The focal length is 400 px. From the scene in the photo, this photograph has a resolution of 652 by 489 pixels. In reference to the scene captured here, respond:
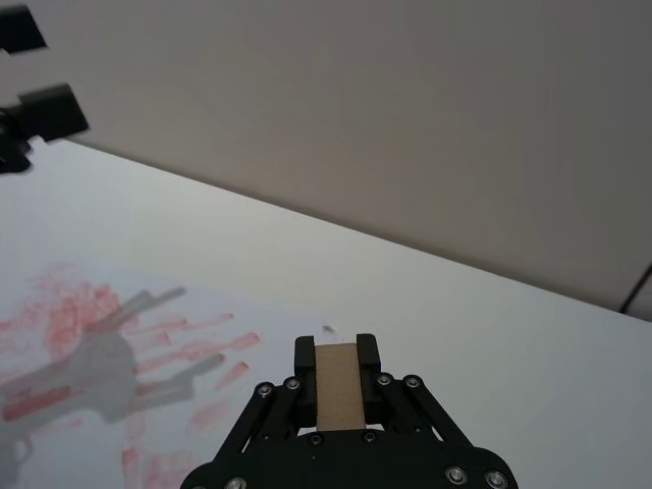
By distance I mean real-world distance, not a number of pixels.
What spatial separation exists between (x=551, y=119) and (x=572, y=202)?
0.071 m

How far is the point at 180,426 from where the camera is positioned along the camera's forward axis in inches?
11.17

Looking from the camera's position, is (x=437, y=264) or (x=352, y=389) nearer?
(x=352, y=389)

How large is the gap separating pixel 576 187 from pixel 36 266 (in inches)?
19.81

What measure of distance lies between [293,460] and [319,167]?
0.357 meters

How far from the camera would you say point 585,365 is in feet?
1.015

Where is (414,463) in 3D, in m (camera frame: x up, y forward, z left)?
(-0.055, 0.101, -0.022)

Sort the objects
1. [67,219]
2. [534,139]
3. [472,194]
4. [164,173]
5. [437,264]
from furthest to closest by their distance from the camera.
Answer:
[164,173] → [67,219] → [437,264] → [472,194] → [534,139]

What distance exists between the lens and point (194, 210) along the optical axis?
1.549ft

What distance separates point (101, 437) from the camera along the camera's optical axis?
279 mm

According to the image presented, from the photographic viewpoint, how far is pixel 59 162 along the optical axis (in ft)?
1.806

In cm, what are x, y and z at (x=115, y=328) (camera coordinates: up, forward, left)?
(-7.3, 34.7, 18.2)

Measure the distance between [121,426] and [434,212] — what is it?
318 millimetres

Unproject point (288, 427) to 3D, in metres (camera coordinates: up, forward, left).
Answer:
(-0.060, 0.131, 0.012)

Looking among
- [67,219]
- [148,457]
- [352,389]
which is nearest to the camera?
[352,389]

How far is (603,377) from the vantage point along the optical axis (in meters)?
0.301

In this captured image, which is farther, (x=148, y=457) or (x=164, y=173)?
(x=164, y=173)

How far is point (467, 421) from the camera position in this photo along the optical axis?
283 millimetres

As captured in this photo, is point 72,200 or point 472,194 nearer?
point 472,194

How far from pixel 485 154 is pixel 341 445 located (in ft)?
0.942

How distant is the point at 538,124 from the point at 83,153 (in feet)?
1.882

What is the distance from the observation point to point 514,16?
0.862ft

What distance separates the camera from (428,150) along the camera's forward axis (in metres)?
0.354
